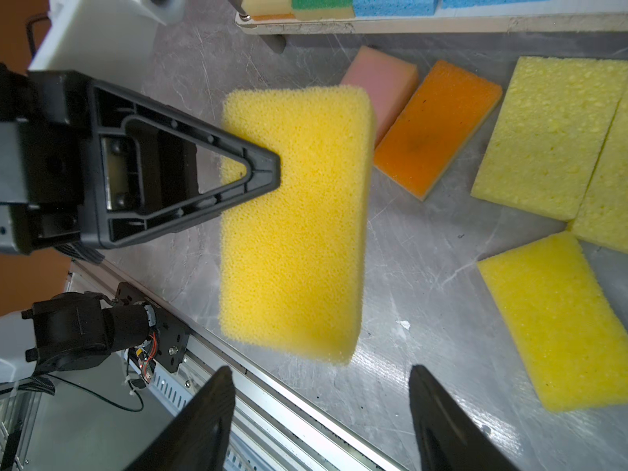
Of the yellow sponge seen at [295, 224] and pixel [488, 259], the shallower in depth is the yellow sponge seen at [295, 224].
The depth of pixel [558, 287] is twenty centimetres.
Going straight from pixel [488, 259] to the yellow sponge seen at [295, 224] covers twenty centimetres.
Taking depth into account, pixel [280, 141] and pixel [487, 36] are twenty-seven centimetres apart.
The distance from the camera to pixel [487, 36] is twenty-five centimetres.
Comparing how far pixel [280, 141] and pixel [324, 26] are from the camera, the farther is pixel [324, 26].
